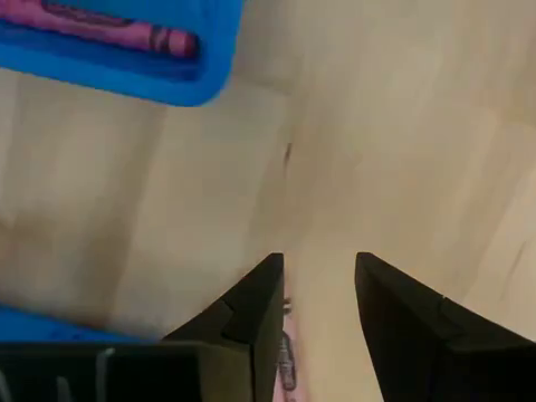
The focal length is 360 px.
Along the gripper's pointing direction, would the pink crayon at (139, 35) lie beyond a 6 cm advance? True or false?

False

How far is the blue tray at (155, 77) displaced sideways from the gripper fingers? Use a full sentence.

The lateral offset of the blue tray at (155, 77) from the gripper fingertips is 3.8 cm left.

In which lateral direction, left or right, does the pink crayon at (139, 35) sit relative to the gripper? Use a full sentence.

Compared with the jaws, the pink crayon at (139, 35) is off to the left.

